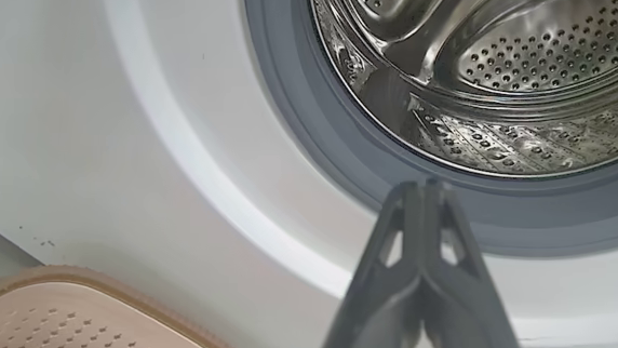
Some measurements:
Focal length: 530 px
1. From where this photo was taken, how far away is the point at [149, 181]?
The estimated depth of the point at [149, 181] from the camera is 427 mm.
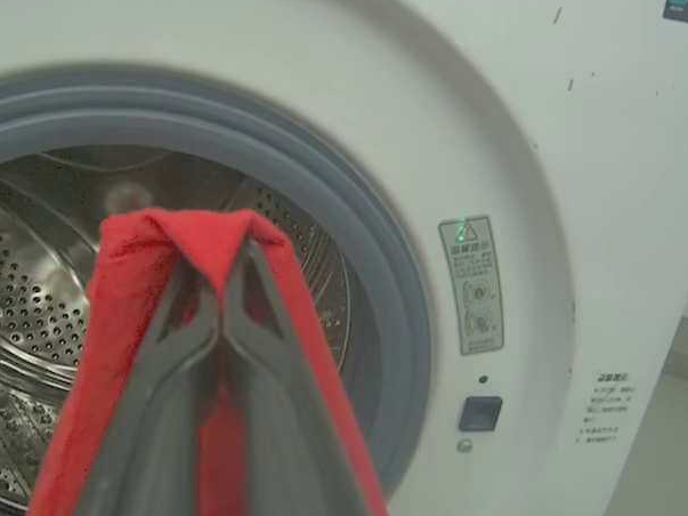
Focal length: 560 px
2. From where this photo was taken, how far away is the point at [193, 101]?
The estimated depth of the point at [193, 101] from the camera is 235 mm.
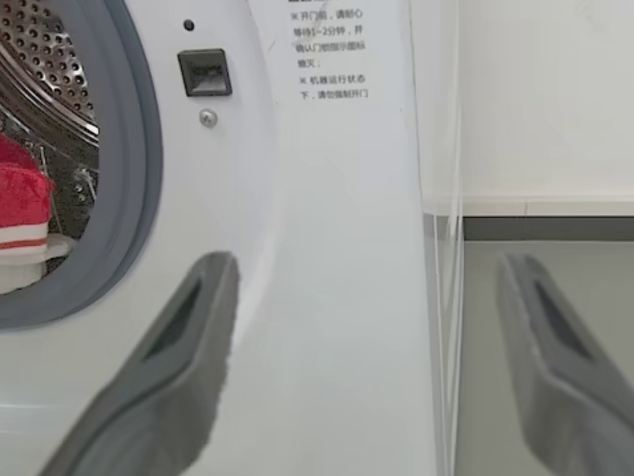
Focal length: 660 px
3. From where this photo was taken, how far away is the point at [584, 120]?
The estimated depth of the point at [584, 120] from the camera is 856 mm.
